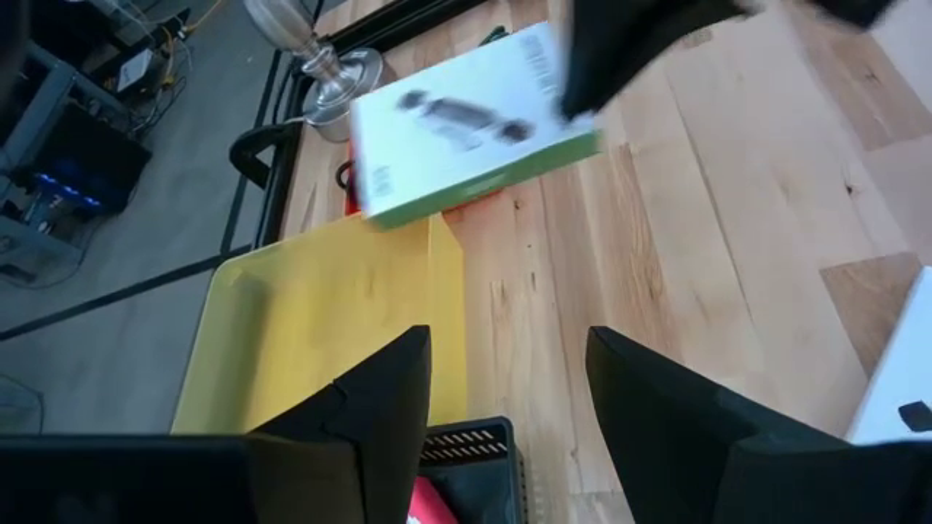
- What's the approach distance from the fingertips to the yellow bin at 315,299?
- Looks like 34.4 centimetres.
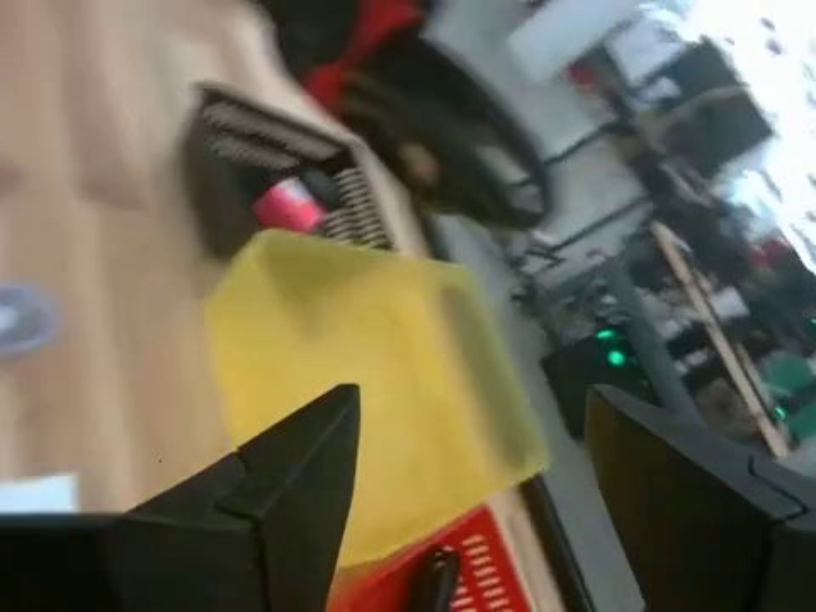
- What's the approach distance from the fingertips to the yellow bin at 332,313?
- Looks like 30.6 centimetres.
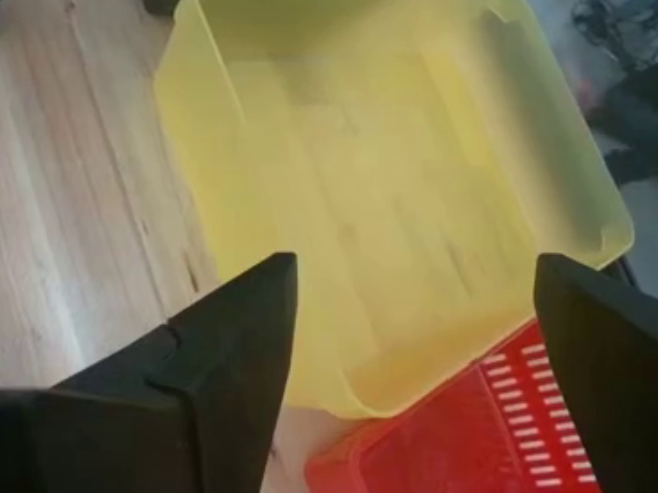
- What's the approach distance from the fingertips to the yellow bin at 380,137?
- Looks like 24.4 centimetres.
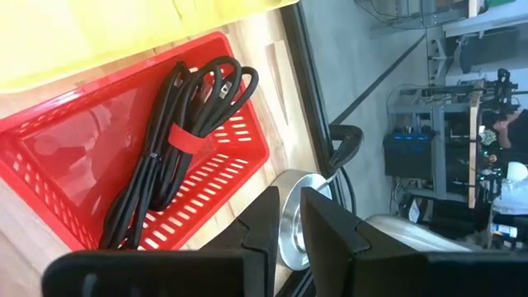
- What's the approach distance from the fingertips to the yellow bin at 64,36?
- Looks like 9.1 centimetres.
